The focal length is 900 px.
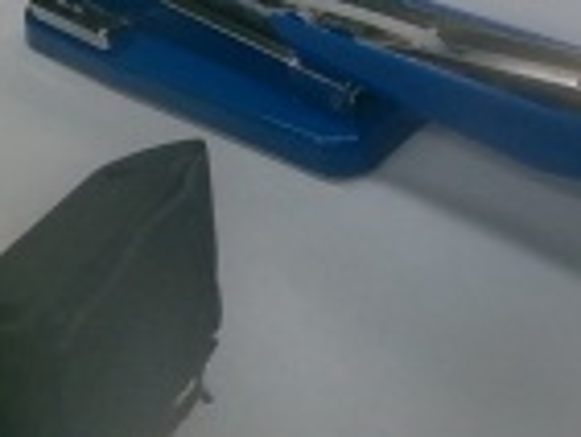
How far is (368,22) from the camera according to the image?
20.9 cm

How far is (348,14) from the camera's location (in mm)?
213

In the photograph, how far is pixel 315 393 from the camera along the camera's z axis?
176 millimetres

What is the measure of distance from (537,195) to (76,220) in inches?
5.46

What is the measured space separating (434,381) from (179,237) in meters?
0.10

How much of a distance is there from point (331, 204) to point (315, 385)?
0.05m

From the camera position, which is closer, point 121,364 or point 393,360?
point 121,364

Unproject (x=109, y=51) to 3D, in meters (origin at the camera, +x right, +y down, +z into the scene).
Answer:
(-0.049, -0.046, 0.258)

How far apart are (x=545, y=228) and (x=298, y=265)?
5.5 cm

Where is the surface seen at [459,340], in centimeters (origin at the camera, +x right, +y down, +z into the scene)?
(3.4, 2.4, 17.8)

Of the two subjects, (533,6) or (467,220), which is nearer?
(467,220)

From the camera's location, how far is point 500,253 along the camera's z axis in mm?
192

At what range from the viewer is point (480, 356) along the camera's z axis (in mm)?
174

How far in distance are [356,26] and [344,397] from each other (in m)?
0.09

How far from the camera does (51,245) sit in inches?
3.21

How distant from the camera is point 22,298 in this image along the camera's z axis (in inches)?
2.89

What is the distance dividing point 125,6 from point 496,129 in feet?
0.41

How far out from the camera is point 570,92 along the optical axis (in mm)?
171

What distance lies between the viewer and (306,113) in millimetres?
222

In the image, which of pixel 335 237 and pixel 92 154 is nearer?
pixel 335 237

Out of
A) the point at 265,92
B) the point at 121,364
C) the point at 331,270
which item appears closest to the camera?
the point at 121,364

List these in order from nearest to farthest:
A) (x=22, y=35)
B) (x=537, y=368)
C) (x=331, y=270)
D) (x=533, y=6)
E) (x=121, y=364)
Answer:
(x=121, y=364) → (x=537, y=368) → (x=331, y=270) → (x=533, y=6) → (x=22, y=35)

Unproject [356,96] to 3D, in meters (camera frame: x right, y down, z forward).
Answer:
(0.016, -0.029, 0.216)
